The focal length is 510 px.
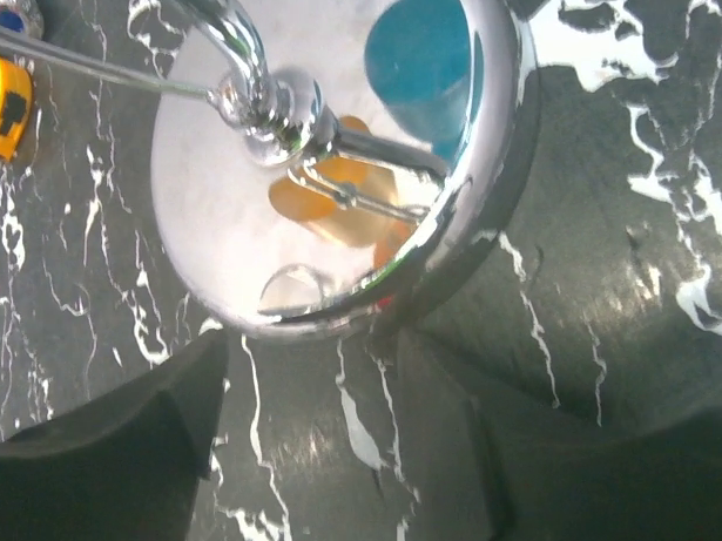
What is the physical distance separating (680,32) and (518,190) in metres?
0.05

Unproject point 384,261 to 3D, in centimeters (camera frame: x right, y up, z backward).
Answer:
(0.6, 0.3, -13.7)

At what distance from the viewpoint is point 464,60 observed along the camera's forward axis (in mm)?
130

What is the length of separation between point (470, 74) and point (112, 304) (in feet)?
0.64

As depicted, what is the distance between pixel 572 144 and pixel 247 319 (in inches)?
4.10

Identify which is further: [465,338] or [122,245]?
[122,245]

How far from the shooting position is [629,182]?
131 mm

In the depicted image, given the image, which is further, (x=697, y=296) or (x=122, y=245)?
(x=122, y=245)

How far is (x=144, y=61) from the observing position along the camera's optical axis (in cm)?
24.3

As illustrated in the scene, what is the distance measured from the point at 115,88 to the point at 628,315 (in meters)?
0.25

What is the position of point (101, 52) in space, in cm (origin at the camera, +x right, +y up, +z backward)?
(-14.1, 11.9, -26.5)

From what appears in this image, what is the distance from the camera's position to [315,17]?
0.504 feet

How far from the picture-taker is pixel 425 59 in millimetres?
133

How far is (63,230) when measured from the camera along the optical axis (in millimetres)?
267

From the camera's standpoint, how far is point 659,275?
0.13 metres

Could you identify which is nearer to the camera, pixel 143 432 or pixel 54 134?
pixel 143 432

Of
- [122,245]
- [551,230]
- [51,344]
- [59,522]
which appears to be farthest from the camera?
[51,344]

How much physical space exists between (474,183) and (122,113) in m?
0.20

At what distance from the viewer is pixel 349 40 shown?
14.7 cm

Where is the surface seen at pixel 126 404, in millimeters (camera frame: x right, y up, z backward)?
(-42, -24, -86)

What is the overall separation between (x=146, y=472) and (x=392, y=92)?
4.25 inches

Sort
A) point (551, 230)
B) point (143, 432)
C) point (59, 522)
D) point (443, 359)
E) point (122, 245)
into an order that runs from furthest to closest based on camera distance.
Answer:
point (122, 245) > point (551, 230) > point (443, 359) > point (143, 432) > point (59, 522)

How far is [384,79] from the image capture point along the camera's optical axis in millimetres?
139
